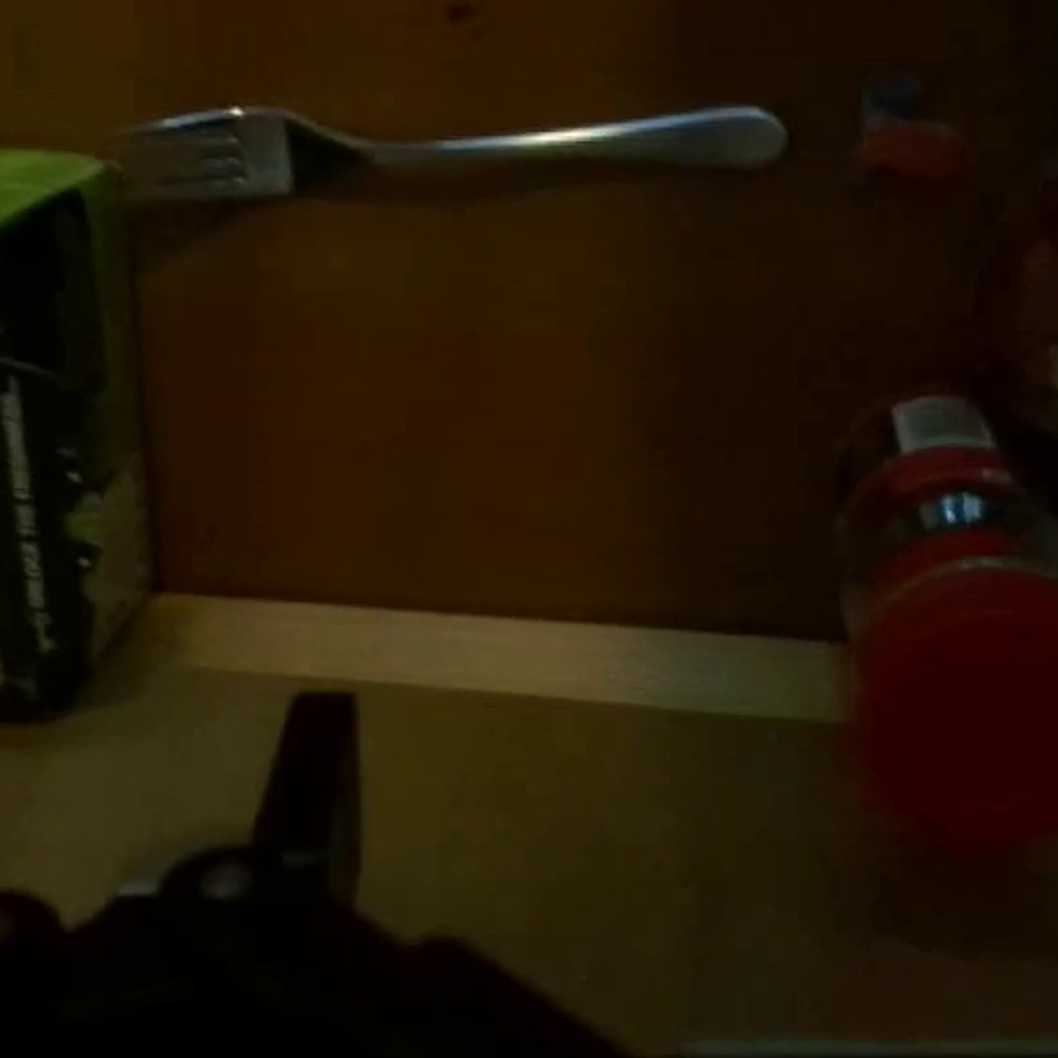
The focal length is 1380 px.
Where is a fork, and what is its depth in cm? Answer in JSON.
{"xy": [468, 146], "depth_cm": 36.5}
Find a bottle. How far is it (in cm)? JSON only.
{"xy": [985, 706], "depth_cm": 25.6}
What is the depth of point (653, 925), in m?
0.316
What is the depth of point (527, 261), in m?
0.379
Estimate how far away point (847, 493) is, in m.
0.341
